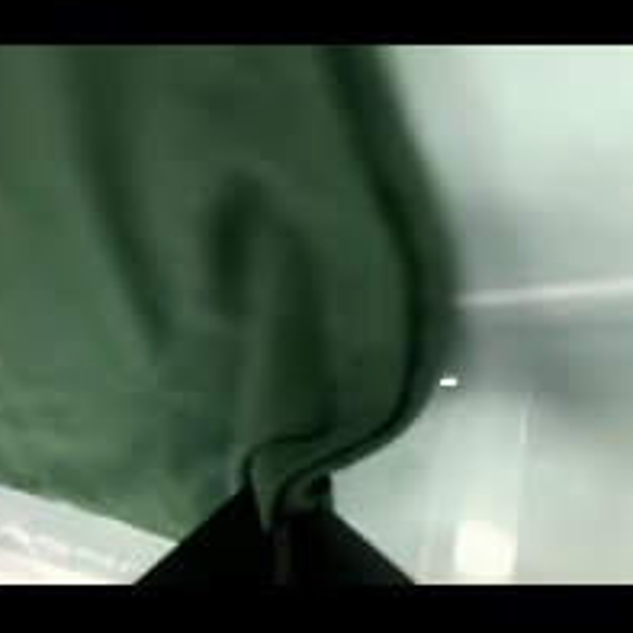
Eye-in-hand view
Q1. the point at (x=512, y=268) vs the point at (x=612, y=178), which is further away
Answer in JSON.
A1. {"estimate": "point at (x=512, y=268)"}

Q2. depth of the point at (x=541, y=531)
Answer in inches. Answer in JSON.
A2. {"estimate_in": 7.3}

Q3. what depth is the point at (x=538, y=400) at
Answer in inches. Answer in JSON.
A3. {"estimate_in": 6.3}

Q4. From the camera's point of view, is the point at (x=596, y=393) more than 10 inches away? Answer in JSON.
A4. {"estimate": false}

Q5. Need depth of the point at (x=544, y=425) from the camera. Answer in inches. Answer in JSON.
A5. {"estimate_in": 6.4}

